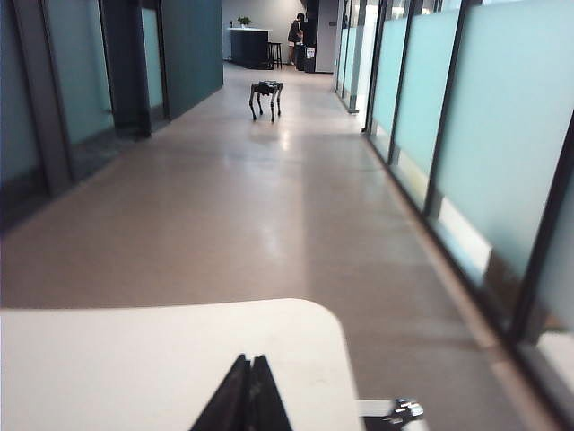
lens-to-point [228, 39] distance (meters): 5.9
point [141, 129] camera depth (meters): 3.3
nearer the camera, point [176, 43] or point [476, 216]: point [476, 216]
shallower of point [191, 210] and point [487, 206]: point [487, 206]
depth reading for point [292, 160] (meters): 3.1
